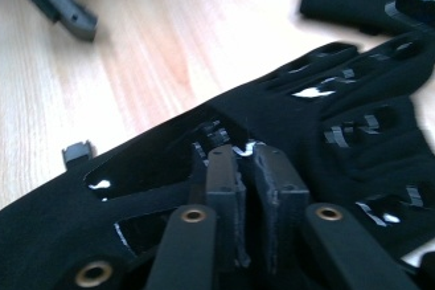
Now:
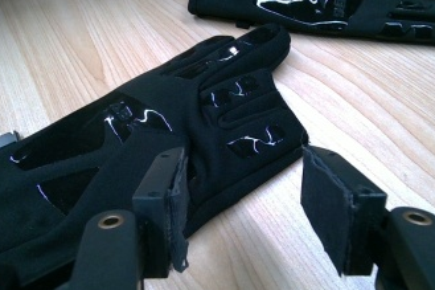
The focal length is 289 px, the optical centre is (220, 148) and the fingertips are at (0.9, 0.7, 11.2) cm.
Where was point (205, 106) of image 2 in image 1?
[328, 144]
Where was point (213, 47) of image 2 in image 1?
[335, 59]
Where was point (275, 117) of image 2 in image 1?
[423, 169]
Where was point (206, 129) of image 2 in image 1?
[331, 177]
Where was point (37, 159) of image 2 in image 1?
[114, 186]
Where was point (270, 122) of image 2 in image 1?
[416, 176]
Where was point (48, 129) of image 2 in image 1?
[126, 146]
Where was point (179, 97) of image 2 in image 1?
[292, 126]
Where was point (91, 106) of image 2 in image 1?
[177, 122]
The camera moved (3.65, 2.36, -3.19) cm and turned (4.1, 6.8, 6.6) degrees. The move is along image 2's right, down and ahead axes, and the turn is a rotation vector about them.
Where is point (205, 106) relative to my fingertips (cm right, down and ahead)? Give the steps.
Match in image 1: (328, 144)
Lens distortion: small
With the camera's turn undone = (328, 144) rotated by (-4.1, -6.8, -6.6) degrees = (291, 154)
Parallax in x = 291 − 205 = 86 px
Pixels from centre = 291 − 220 = 71 px
Depth = (focal length × move right − pixels from centre × move ahead) / parallax = (289 × 3.65 − 71 × (-3.19)) / 86 = (1054.85 − (-226.49)) / 86 = 1281.34 / 86 = 14.9 cm
Right of the camera = (x − centre x) × depth / focal length = (205 − 220) × 14.9 / 289 = -0.8 cm
Down from the camera = (y − centre y) × depth / focal length = (106 − 148) × 14.9 / 289 = -2.2 cm
From the fingertips = (right, down, depth) − fingertips = (-0.8, -2.2, 14.9) − (0.9, 0.7, 11.2) = (-1.7, -2.9, 3.7) cm
Between the fingers? no
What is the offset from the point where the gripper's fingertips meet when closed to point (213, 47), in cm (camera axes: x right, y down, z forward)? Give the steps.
Match in image 1: (335, 59)
Lens distortion: small
With the camera's turn undone = (335, 59) rotated by (-4.1, -6.8, -6.6) degrees = (286, 74)
Parallax in x = 286 − 213 = 73 px
Pixels from centre = 286 − 220 = 66 px
Depth = (focal length × move right − pixels from centre × move ahead) / parallax = (289 × 3.65 − 66 × (-3.19)) / 73 = (1054.85 − (-210.54)) / 73 = 1265.39 / 73 = 17.3 cm
Right of the camera = (x − centre x) × depth / focal length = (213 − 220) × 17.3 / 289 = -0.4 cm
Down from the camera = (y − centre y) × depth / focal length = (47 − 148) × 17.3 / 289 = -6.0 cm
From the fingertips = (right, down, depth) − fingertips = (-0.4, -6.0, 17.3) − (0.9, 0.7, 11.2) = (-1.3, -6.7, 6.1) cm
Between the fingers? no
